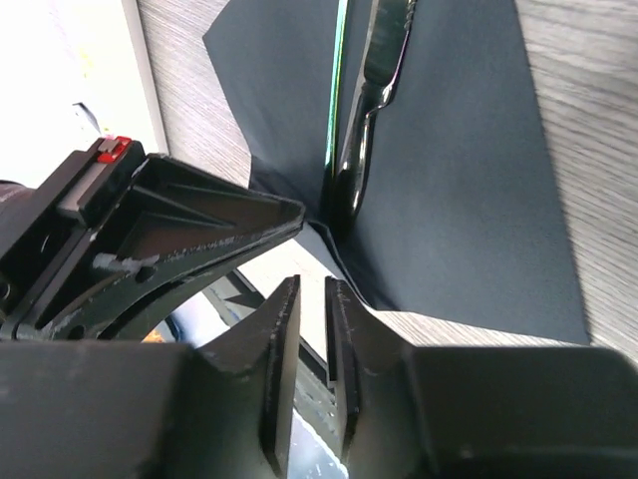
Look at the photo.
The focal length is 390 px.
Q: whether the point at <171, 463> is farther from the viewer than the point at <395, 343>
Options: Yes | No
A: No
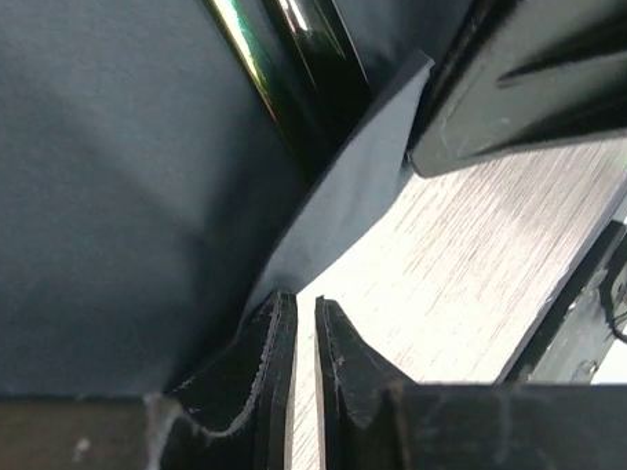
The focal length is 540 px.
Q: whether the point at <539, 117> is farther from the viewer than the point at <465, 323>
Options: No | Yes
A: No
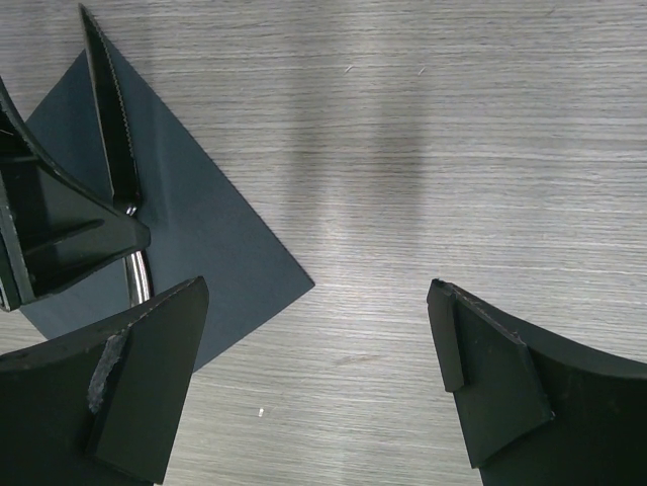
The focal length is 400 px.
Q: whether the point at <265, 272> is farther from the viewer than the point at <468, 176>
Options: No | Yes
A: Yes
